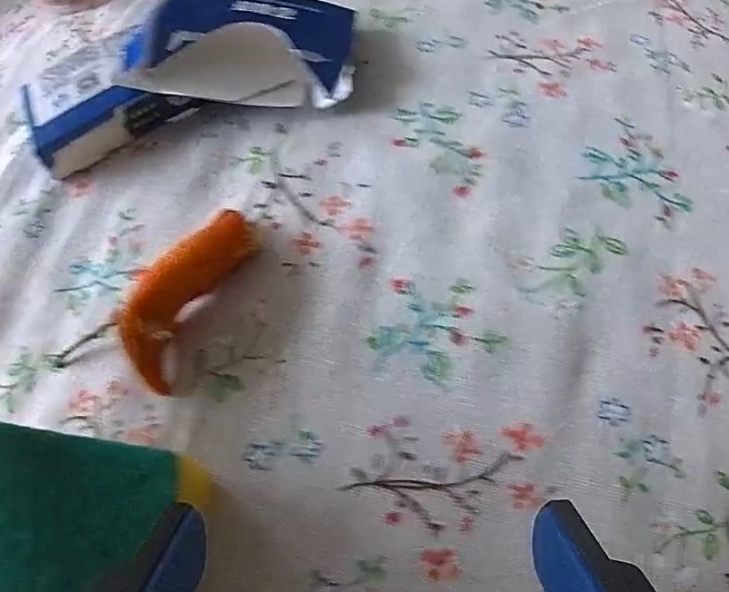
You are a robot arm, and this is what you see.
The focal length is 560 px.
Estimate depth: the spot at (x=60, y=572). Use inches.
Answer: 5.0 inches
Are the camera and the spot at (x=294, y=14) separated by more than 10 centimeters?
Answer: yep
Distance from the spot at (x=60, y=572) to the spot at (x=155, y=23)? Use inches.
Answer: 8.6 inches
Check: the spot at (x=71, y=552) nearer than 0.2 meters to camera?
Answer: yep
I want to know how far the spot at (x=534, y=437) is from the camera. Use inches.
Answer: 6.4 inches
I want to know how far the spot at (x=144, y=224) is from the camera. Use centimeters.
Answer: 22.0 centimeters
